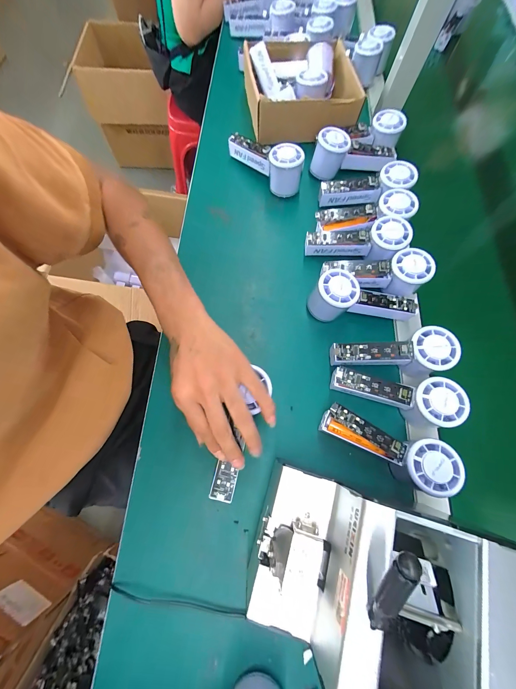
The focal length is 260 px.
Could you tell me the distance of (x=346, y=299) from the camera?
33.9 cm

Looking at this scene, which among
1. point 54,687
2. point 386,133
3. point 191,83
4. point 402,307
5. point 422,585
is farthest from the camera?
point 191,83

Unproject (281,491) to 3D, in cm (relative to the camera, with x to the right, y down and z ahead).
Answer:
(2.3, 14.1, 24.8)

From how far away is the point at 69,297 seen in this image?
0.431 meters

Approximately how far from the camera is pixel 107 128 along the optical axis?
1.425 metres

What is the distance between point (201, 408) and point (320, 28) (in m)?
0.885

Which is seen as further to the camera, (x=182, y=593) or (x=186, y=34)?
(x=186, y=34)

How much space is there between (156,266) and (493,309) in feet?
4.046

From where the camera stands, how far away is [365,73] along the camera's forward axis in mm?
590

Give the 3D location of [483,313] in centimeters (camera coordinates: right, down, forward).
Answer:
(88.4, -12.0, 101.1)

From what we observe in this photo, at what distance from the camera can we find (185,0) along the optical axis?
2.055 feet

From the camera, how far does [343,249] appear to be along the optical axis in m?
0.406

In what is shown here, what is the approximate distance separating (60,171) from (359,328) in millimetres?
404

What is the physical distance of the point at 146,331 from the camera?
1.635 feet

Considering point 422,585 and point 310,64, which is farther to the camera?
point 310,64

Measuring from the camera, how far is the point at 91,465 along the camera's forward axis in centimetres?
40.0

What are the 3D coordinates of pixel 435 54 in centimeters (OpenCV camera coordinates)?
(47.7, -77.8, 69.1)

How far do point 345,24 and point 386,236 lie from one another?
0.799 meters

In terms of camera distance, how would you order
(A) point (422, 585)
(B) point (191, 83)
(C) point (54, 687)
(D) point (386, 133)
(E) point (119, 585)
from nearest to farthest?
(A) point (422, 585) → (E) point (119, 585) → (D) point (386, 133) → (C) point (54, 687) → (B) point (191, 83)

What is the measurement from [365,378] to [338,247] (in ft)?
0.681

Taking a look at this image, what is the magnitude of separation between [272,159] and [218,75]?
0.642m

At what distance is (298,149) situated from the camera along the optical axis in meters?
0.421

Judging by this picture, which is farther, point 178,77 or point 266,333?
point 178,77
